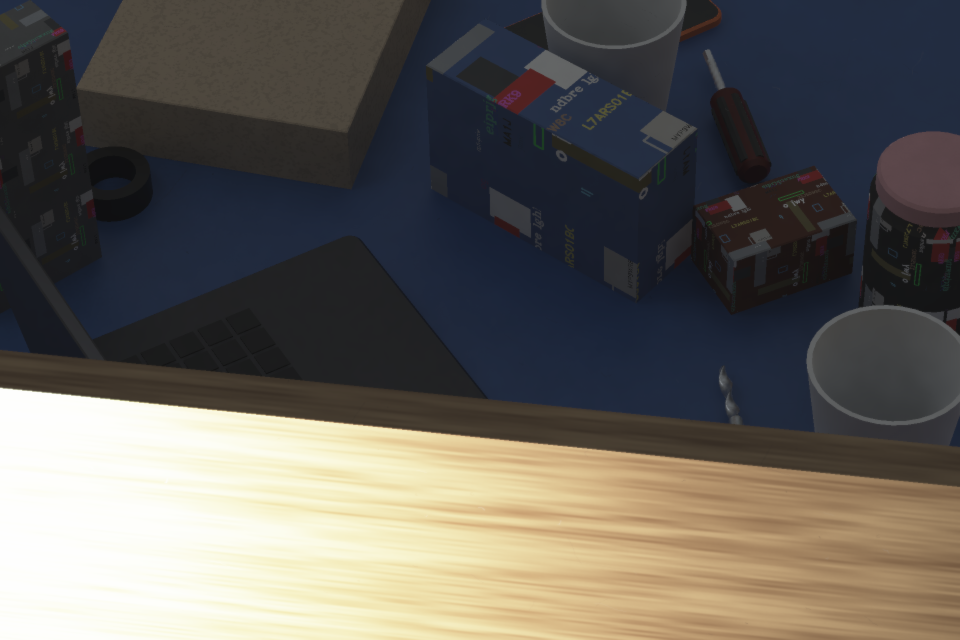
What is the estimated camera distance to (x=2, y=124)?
1793 millimetres

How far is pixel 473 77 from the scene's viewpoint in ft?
6.136

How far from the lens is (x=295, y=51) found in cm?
197.5

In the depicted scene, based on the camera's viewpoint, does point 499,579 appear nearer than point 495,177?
Yes

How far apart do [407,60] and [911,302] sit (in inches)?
16.53

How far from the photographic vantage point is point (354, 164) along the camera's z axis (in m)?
1.952

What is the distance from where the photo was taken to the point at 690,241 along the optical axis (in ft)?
6.231

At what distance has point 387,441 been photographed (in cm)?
117.1

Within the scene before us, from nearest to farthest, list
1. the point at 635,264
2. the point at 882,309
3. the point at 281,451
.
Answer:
the point at 281,451, the point at 882,309, the point at 635,264

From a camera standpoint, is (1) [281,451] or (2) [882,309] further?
(2) [882,309]

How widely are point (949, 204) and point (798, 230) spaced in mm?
130

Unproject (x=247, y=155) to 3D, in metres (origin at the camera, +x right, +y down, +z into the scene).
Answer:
(-0.148, -0.105, 1.957)

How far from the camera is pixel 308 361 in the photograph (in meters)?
1.835

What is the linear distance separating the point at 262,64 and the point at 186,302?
18.4 cm

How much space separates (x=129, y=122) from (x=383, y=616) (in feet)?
2.554

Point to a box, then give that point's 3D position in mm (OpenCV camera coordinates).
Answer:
[773,239], at (176, -48, 1849)

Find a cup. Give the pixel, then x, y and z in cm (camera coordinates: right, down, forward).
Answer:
[886, 376], at (23.3, 3.2, 176.1)

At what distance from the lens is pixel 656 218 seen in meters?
1.847

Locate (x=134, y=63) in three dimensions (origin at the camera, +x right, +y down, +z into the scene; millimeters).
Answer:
(-221, -164, 1970)
